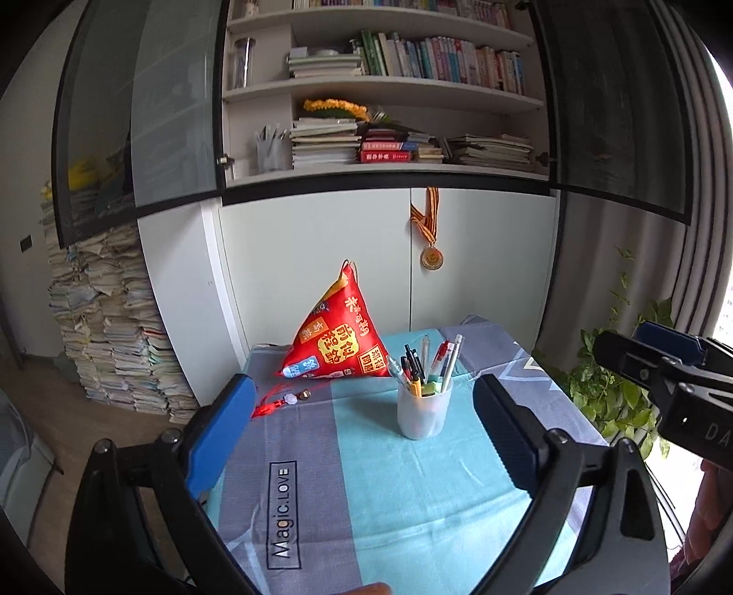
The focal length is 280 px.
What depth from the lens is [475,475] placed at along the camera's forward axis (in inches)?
11.76

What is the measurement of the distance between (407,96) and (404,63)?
126 mm

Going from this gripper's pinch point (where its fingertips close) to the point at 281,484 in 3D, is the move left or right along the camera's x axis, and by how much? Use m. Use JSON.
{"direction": "left", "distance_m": 0.113}

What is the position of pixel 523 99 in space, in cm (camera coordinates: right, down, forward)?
(50.1, -64.5, 63.0)

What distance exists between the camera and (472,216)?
29.60 inches

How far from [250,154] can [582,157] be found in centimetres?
101.8

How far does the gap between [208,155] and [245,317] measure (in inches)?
19.19

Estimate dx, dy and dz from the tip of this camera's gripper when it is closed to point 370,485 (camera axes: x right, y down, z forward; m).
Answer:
(0.003, 0.204, 0.171)

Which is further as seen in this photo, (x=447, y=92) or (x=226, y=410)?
(x=447, y=92)

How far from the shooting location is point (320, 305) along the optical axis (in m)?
0.470

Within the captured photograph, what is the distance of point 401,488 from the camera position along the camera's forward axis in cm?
29.5

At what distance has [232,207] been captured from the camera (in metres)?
0.665

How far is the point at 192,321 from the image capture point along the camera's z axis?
71.4cm

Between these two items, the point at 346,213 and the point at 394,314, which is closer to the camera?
the point at 346,213

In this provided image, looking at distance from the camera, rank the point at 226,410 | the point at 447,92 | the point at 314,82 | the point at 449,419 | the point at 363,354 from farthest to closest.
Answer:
the point at 447,92 → the point at 314,82 → the point at 363,354 → the point at 449,419 → the point at 226,410

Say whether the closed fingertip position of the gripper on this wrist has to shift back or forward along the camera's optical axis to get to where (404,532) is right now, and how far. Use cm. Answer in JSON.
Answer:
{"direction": "forward", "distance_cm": 10.5}

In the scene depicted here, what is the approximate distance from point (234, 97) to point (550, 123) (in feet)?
3.206

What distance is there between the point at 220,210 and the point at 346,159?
1.226 ft

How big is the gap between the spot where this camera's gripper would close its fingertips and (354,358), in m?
0.334

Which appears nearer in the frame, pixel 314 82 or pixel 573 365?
pixel 314 82

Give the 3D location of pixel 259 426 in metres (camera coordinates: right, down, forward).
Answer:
(-0.173, 0.202, 0.390)

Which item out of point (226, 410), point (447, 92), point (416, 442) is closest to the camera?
point (226, 410)

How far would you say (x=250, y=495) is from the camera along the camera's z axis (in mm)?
275

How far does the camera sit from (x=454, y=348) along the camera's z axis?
34.9cm

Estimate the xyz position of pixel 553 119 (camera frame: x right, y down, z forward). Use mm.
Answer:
(612, -596, 636)

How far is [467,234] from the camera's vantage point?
2.534 ft

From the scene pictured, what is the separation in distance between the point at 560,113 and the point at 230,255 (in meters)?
1.144
